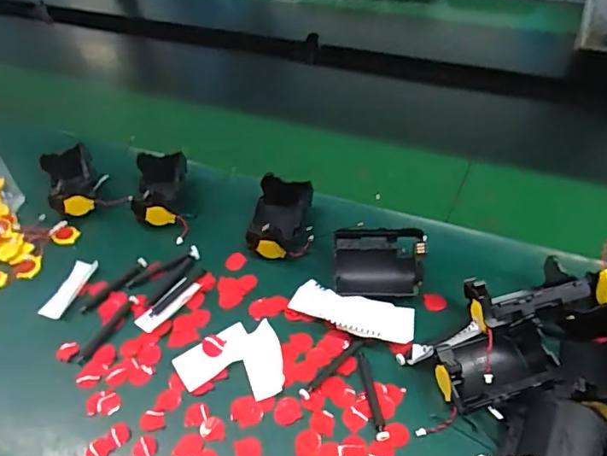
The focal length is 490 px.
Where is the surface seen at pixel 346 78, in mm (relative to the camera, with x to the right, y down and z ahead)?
(61, -207, 712)

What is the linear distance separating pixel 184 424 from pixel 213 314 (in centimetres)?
9.2

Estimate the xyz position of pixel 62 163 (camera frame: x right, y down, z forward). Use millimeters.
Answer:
(-239, -62, 509)

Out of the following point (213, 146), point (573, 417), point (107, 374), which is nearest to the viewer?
point (573, 417)

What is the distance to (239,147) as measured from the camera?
2.349ft

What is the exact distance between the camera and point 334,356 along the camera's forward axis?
0.343 m

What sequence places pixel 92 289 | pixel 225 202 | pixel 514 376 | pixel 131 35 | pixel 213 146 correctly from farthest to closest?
pixel 131 35 > pixel 213 146 > pixel 225 202 > pixel 92 289 > pixel 514 376

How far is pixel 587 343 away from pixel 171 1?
1.063 meters

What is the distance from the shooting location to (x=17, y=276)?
1.418ft

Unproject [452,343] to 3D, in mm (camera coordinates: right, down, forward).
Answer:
(104, 81, 328)

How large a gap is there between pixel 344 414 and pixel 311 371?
4.0 centimetres

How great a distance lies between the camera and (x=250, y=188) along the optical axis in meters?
0.456

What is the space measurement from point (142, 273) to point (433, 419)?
0.265 metres

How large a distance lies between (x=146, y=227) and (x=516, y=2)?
2.391ft

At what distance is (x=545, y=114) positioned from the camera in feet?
1.960

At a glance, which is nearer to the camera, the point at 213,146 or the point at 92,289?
the point at 92,289

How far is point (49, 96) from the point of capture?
754 mm

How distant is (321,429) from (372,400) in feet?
0.129

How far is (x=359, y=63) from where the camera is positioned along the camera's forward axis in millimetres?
717

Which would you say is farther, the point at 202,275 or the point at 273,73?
the point at 273,73

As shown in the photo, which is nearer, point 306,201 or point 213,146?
point 306,201

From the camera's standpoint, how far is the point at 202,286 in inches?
15.83

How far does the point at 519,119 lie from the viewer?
2.000ft
